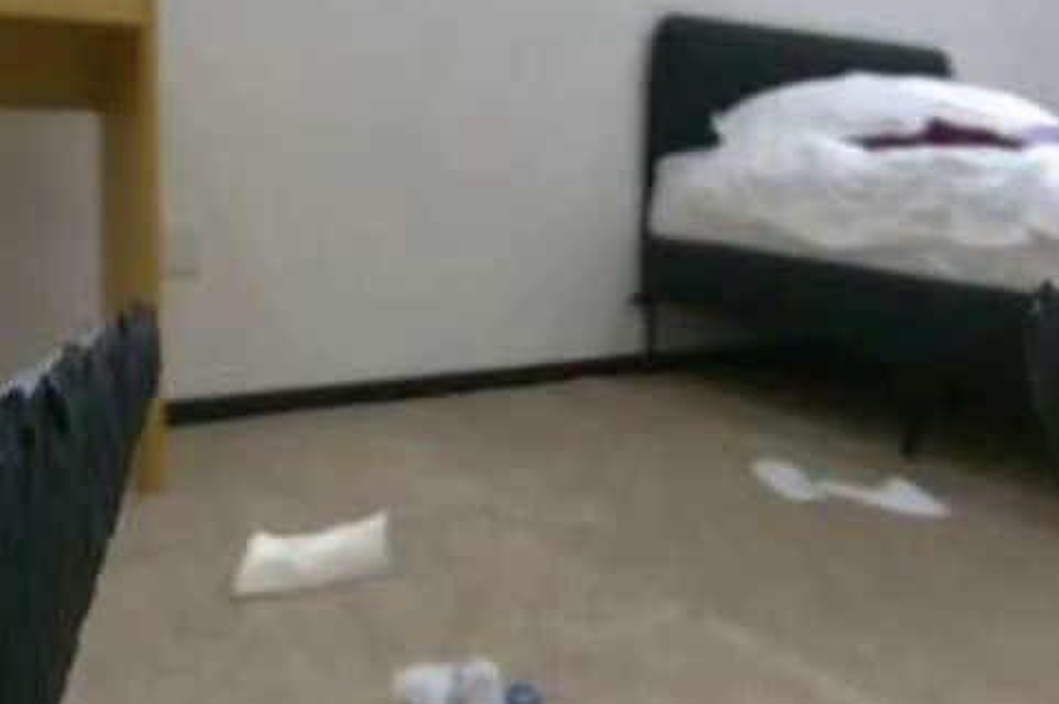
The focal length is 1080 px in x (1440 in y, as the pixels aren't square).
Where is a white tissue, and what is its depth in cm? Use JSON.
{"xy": [353, 551], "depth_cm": 173.0}
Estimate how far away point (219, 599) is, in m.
1.641
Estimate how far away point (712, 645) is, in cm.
154.6
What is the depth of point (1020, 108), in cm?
316.0
